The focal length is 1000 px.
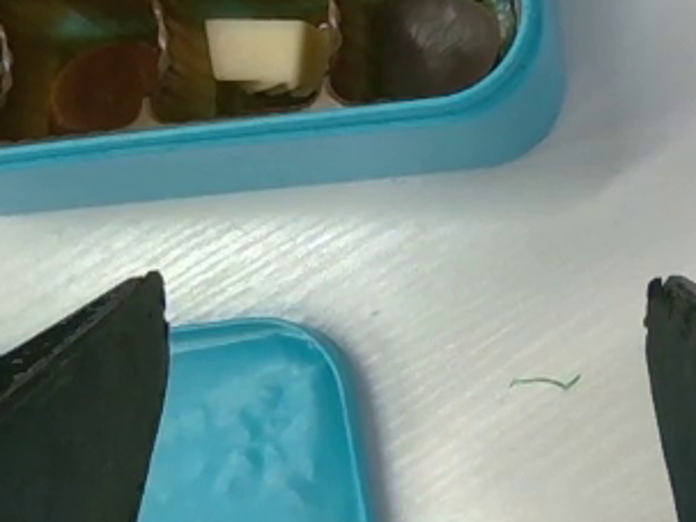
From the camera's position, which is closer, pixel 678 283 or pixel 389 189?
pixel 678 283

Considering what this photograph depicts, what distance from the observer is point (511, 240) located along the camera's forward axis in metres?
0.251

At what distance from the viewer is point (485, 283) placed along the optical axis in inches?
9.91

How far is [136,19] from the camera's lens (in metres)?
0.255

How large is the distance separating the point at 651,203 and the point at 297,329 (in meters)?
0.096

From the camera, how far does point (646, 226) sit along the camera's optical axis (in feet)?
0.792

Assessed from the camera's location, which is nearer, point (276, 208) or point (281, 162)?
point (281, 162)

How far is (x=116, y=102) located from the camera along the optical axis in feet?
0.848

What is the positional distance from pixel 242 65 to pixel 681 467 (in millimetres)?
156

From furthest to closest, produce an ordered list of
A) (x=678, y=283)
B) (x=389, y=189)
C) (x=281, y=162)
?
(x=389, y=189) > (x=281, y=162) > (x=678, y=283)

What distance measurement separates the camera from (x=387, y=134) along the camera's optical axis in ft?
0.697

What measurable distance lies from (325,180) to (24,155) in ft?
0.243

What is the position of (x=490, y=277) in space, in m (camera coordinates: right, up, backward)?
(0.037, -0.004, -0.251)

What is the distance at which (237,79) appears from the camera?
248 mm

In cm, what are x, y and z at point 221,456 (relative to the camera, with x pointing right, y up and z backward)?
(-3.2, -5.0, -26.5)

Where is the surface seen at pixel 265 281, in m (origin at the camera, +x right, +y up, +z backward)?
(-0.021, -0.005, -0.269)

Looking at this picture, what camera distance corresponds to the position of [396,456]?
0.835 feet

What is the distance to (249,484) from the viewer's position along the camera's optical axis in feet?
0.861

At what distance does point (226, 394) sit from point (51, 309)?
5.9 cm

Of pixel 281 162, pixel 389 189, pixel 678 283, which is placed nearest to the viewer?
pixel 678 283

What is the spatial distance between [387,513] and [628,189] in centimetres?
10.1

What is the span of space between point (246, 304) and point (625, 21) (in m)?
0.124
